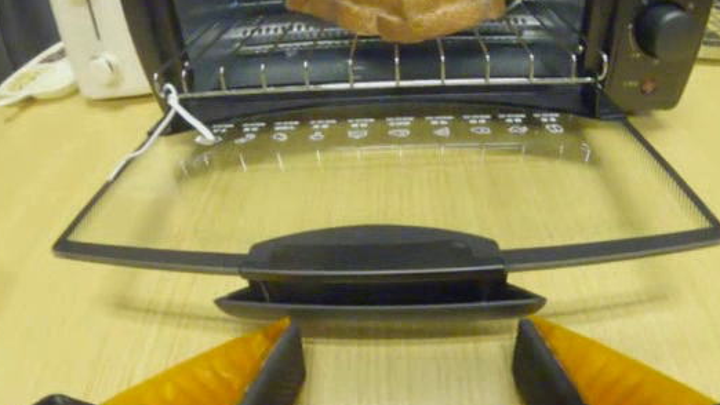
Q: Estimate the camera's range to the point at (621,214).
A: About 19.9 cm.
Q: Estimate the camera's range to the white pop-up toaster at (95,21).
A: About 29.5 cm.
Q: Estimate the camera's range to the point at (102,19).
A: About 29.4 cm.
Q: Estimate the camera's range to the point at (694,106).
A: About 26.3 cm.
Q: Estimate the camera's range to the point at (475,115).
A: About 27.5 cm.
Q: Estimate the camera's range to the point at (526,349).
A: About 13.2 cm.
